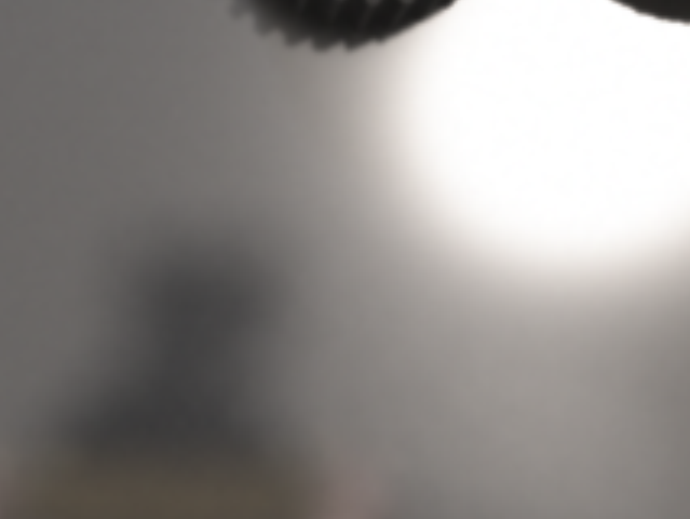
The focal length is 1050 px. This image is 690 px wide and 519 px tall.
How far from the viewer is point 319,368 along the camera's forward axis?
162mm

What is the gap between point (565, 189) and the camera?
0.552ft

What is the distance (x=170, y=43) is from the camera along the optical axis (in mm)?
161

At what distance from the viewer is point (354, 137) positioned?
0.539 feet

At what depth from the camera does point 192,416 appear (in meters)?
0.159

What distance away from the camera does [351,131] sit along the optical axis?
0.539 ft
